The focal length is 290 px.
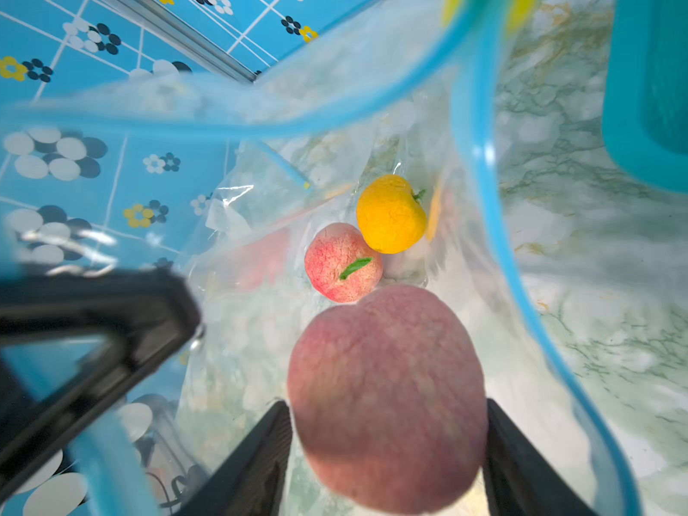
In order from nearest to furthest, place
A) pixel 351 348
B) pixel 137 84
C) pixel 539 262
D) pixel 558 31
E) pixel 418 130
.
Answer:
pixel 351 348 < pixel 539 262 < pixel 558 31 < pixel 418 130 < pixel 137 84

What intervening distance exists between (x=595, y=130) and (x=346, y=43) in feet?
1.276

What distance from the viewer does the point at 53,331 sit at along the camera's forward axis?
2.66 inches

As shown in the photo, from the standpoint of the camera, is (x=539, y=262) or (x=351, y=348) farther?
(x=539, y=262)

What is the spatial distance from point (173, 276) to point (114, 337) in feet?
0.056

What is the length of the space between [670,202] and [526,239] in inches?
3.37

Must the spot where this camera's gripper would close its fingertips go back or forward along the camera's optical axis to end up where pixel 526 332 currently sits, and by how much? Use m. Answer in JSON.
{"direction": "forward", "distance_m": 0.112}

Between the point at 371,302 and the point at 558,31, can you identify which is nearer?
the point at 371,302

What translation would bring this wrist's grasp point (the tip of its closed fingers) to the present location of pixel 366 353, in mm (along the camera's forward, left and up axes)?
(-12, 4, 23)

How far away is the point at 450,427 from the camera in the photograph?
74 millimetres

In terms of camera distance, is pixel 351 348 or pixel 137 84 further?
pixel 137 84

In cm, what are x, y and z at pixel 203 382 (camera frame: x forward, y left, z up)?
(54.8, 24.5, -20.6)

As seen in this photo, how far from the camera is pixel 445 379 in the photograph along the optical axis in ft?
0.256

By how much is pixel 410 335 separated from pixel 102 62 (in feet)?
2.432

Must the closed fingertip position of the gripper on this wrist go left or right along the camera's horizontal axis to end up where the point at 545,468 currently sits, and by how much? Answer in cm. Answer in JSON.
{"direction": "right", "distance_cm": 3.5}

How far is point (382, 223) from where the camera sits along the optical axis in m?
0.249

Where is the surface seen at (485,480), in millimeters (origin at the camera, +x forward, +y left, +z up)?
(83, -43, -62)

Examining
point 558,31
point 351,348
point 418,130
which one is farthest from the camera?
point 418,130

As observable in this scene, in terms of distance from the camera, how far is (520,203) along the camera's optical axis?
227mm

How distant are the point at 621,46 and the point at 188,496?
703 mm

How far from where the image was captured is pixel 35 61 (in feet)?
1.683

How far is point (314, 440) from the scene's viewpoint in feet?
0.275

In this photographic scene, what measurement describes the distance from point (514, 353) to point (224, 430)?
17.53 inches

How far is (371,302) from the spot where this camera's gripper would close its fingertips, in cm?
3.5

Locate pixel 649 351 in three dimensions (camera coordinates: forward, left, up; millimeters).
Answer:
(158, -188, -54)

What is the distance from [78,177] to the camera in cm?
55.5

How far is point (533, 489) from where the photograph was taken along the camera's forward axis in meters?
0.058
